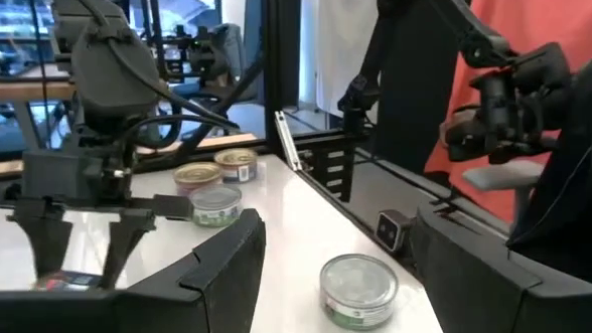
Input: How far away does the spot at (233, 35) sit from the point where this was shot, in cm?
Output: 258.2 centimetres.
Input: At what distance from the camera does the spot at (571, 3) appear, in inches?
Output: 52.7 inches.
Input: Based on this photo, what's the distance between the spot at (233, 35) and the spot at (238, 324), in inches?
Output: 108.7 inches.
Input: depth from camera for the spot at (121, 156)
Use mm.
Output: 286 millimetres.
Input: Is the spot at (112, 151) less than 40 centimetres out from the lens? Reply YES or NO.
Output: YES.
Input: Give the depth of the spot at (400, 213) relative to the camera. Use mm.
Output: 449 millimetres.
